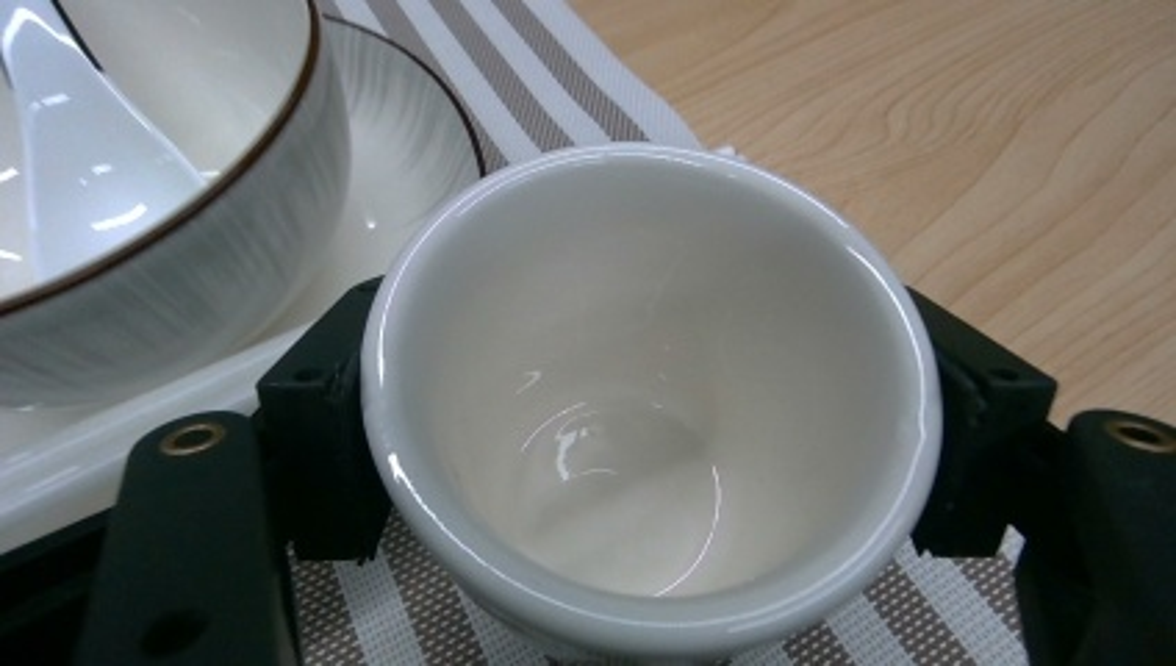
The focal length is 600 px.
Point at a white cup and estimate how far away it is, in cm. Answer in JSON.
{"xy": [653, 403], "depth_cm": 12.9}
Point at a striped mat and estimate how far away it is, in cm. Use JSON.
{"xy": [528, 84], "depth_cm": 22.2}
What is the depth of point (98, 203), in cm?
13.8
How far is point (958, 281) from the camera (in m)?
0.178
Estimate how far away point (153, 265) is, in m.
0.095
